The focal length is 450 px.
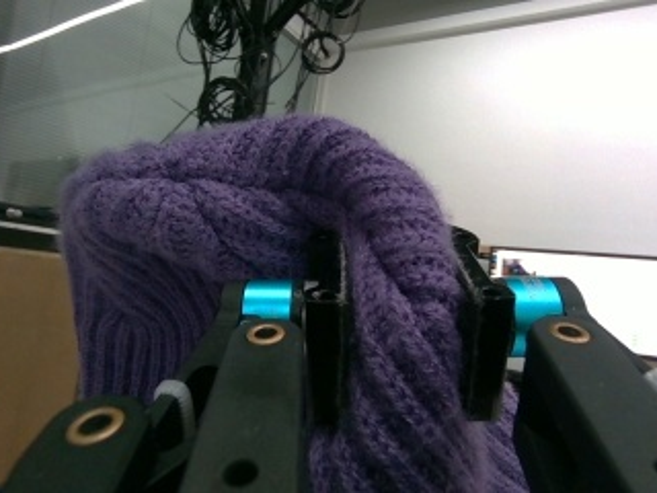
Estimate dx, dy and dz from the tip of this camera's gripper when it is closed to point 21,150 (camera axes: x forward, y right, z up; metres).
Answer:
(2.128, -1.529, 0.479)

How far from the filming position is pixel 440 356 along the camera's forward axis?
3.06 inches

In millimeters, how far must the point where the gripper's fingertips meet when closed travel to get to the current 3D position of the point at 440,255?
30

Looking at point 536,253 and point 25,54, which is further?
point 25,54

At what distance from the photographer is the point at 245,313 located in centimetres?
7.9

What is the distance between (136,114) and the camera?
2.69 meters

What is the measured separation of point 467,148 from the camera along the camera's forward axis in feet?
10.62

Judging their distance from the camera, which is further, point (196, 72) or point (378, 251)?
point (196, 72)

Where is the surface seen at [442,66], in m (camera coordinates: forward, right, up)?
(3.370, 0.873, 1.375)

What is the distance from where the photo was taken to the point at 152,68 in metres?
2.75

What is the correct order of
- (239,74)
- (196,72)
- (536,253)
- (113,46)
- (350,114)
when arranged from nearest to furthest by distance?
(239,74), (536,253), (113,46), (196,72), (350,114)

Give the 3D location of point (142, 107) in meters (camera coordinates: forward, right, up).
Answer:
(2.713, -1.117, 0.836)

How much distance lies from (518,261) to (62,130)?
234.1cm

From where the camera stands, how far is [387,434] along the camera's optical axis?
76 mm

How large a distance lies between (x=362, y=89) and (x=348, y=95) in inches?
5.49

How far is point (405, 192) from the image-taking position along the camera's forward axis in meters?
0.09

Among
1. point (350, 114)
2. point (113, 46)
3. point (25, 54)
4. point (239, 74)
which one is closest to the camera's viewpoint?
point (239, 74)

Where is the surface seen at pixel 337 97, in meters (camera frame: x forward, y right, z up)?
(3.833, 0.083, 1.282)

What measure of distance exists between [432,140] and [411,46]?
806 millimetres

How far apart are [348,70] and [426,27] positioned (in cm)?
71.3

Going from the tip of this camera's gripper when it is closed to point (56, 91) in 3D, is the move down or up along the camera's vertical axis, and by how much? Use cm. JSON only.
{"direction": "up", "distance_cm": 81.3}

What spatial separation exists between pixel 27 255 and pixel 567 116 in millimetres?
3099

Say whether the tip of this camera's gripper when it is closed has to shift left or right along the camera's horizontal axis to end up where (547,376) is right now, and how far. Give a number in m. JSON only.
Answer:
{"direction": "right", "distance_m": 0.019}

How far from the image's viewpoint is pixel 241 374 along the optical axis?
6.1 cm

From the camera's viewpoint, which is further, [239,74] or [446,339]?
[239,74]

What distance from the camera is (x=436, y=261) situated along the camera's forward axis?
82mm

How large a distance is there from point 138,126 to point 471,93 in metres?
2.29
